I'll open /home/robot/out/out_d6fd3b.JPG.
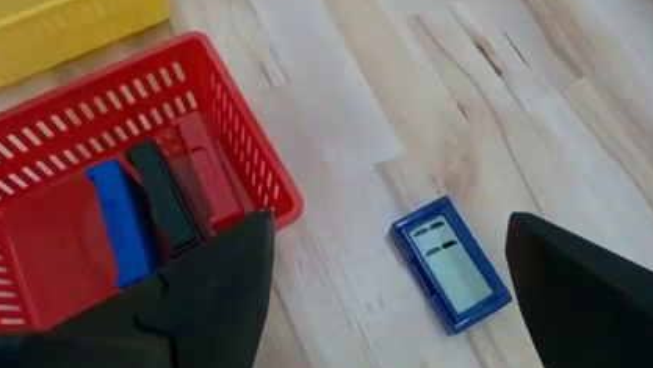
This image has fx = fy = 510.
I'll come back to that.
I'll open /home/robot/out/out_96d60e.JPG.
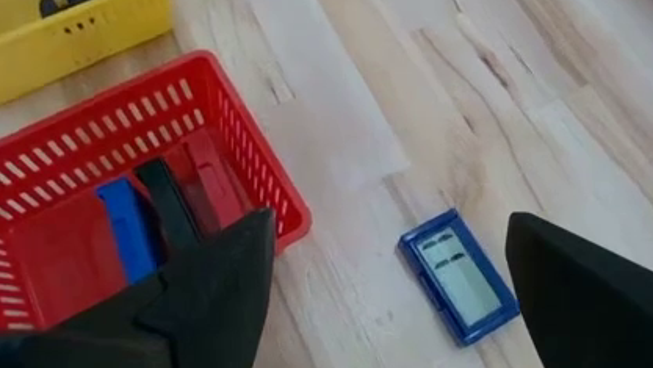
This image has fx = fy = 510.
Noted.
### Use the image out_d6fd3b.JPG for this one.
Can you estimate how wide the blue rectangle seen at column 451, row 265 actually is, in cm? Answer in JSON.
{"estimate_cm": 3.6}

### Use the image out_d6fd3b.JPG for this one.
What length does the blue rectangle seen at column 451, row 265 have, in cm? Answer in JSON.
{"estimate_cm": 6.1}

